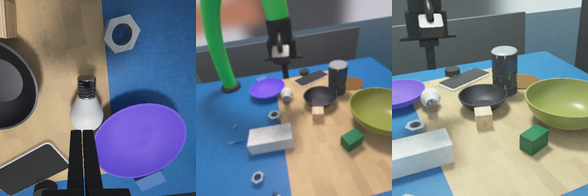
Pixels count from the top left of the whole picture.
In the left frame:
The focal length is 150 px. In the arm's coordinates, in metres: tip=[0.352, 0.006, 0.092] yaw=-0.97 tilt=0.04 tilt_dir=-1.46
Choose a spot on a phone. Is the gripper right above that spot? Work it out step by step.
Phone: pixel (29, 168)
Spot straight below the gripper: (78, 96)
Gap right in the picture ≈ -0.094 m
Gap up in the picture ≈ -0.156 m
Picture right, in the arm's axes = (cos(yaw), sin(yaw)) = (cos(-0.97), sin(-0.97)) = (0.565, -0.825)
Picture up, in the arm's axes = (-sin(yaw), cos(yaw)) = (0.825, 0.565)
Move = gap right · picture right + gap up · picture up = -0.094 · (0.565, -0.825) + (-0.156) · (0.825, 0.565) = (-0.182, -0.011) m
New position = tip + move = (0.352, 0.006) + (-0.182, -0.011) = (0.170, -0.005) m
Distance to move = √((-0.182)² + (-0.011)²) = 0.182 m
Lined up (within 0.02 m)? 0.182 ≥ 0.02, so no
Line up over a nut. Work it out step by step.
Nut: pixel (130, 36)
Spot straight below the gripper: (78, 96)
Gap right in the picture ≈ 0.065 m
Gap up in the picture ≈ 0.074 m
Picture right, in the arm's axes = (cos(yaw), sin(yaw)) = (cos(-0.97), sin(-0.97)) = (0.565, -0.825)
Picture up, in the arm's axes = (-sin(yaw), cos(yaw)) = (0.825, 0.565)
Move = gap right · picture right + gap up · picture up = 0.065 · (0.565, -0.825) + 0.074 · (0.825, 0.565) = (0.098, -0.012) m
New position = tip + move = (0.352, 0.006) + (0.098, -0.012) = (0.450, -0.006) m
Distance to move = √(0.098² + (-0.012)²) = 0.099 m
Already lined up (within 0.02 m)? 0.099 ≥ 0.02, so no
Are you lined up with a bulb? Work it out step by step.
Bulb: pixel (86, 105)
Spot straight below the gripper: (78, 96)
Gap right in the picture ≈ 0.011 m
Gap up in the picture ≈ -0.007 m
Picture right, in the arm's axes = (cos(yaw), sin(yaw)) = (cos(-0.97), sin(-0.97)) = (0.565, -0.825)
Picture up, in the arm's axes = (-sin(yaw), cos(yaw)) = (0.825, 0.565)
Move = gap right · picture right + gap up · picture up = 0.011 · (0.565, -0.825) + (-0.007) · (0.825, 0.565) = (0.000, -0.013) m
New position = tip + move = (0.352, 0.006) + (0.000, -0.013) = (0.352, -0.007) m
Distance to move = √(0.000² + (-0.013)²) = 0.013 m
Lined up (within 0.02 m)? 0.013 < 0.02, so yes
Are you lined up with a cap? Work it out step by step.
Cap: pixel (43, 186)
Spot straight below the gripper: (78, 96)
Gap right in the picture ≈ -0.069 m
Gap up in the picture ≈ -0.199 m
Picture right, in the arm's axes = (cos(yaw), sin(yaw)) = (cos(-0.97), sin(-0.97)) = (0.565, -0.825)
Picture up, in the arm's axes = (-sin(yaw), cos(yaw)) = (0.825, 0.565)
Move = gap right · picture right + gap up · picture up = -0.069 · (0.565, -0.825) + (-0.199) · (0.825, 0.565) = (-0.203, -0.056) m
New position = tip + move = (0.352, 0.006) + (-0.203, -0.056) = (0.149, -0.050) m
Distance to move = √((-0.203)² + (-0.056)²) = 0.211 m
Lined up (within 0.02 m)? 0.211 ≥ 0.02, so no
